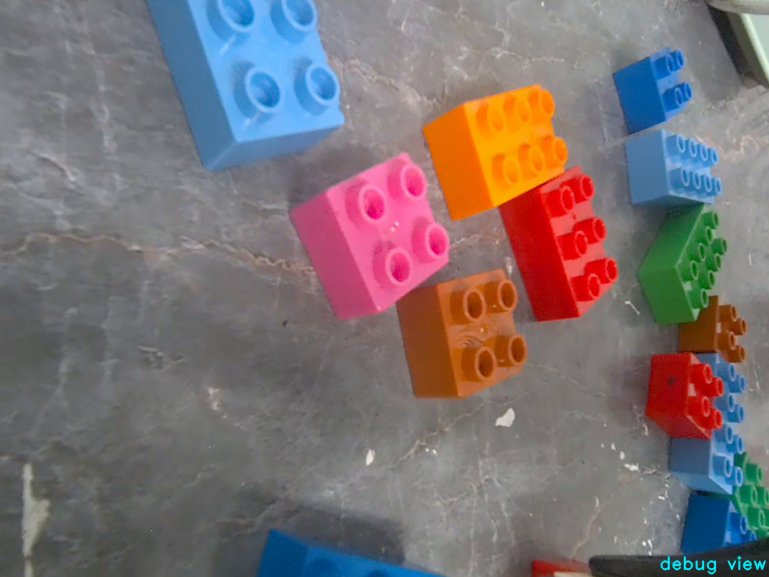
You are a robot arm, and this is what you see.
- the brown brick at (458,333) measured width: 4 centimetres
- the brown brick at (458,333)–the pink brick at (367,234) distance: 4 centimetres
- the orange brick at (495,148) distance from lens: 16 centimetres
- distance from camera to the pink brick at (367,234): 13 centimetres
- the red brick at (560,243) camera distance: 18 centimetres
